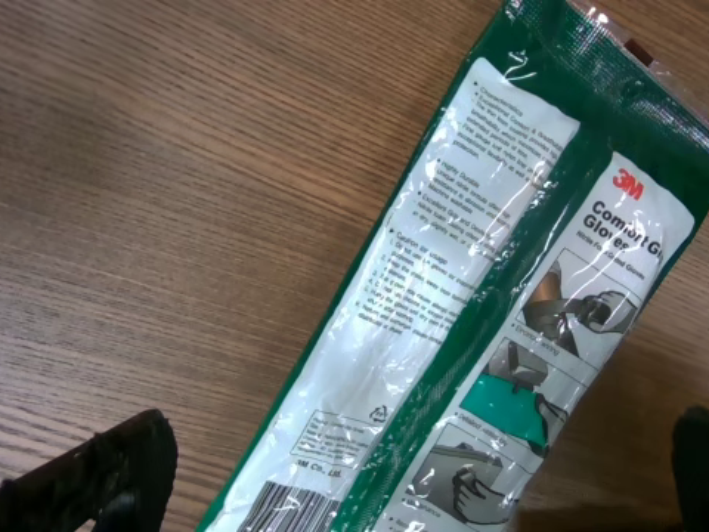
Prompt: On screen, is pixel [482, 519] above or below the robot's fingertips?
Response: Below.

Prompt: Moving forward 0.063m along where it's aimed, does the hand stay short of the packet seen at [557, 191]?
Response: Yes.

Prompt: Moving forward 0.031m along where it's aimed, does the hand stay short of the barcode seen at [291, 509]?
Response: Yes.

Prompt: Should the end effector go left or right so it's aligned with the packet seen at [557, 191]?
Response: Right.

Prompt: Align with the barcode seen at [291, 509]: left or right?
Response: Left.

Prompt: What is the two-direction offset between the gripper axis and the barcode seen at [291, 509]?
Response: Left: 0.057m; down: 0.112m.

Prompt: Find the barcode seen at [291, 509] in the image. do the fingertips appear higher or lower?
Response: Higher.

